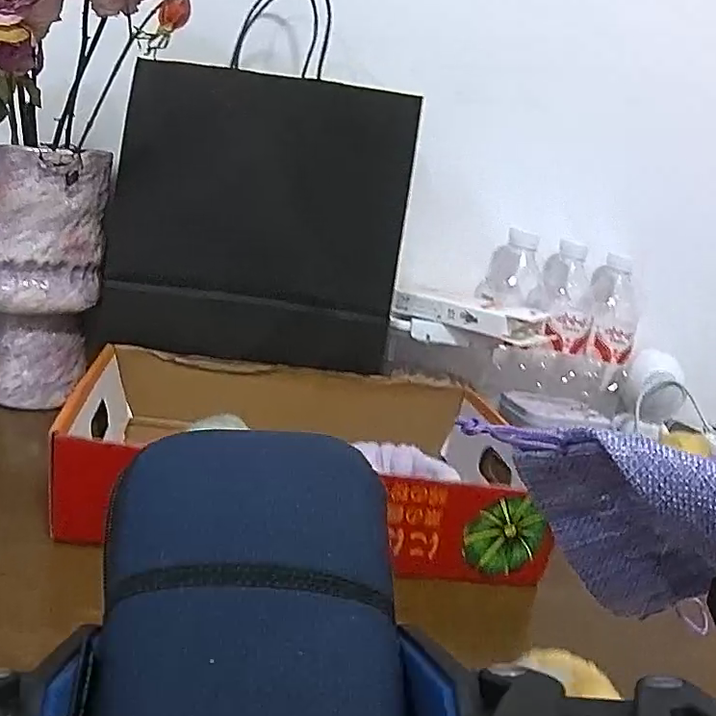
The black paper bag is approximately 25 centimetres in width.
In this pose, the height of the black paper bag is 31 centimetres.
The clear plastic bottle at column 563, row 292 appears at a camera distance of 71 centimetres.
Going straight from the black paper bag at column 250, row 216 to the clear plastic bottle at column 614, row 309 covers 42 centimetres.
